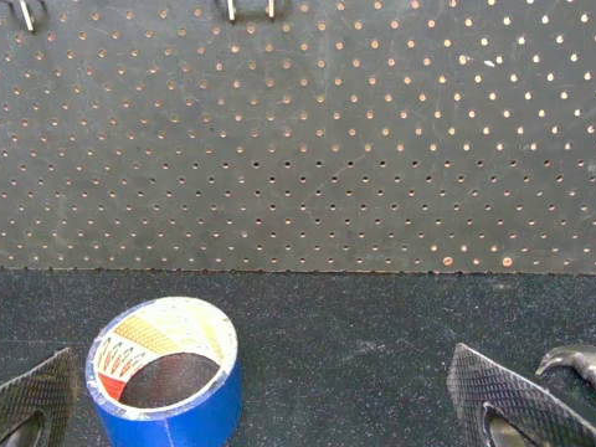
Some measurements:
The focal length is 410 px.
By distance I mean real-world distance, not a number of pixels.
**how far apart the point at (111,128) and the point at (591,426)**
Approximately 34.3 centimeters.

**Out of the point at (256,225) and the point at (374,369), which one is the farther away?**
The point at (256,225) is further away.

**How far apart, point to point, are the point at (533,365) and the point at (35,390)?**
It's about 31.0 centimeters.

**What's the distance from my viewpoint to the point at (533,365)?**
Maybe 29.1 centimeters.

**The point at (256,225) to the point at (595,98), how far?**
About 27.3 centimeters.

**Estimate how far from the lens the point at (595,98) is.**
I'd estimate 31.6 centimeters.

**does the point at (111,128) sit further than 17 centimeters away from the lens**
Yes

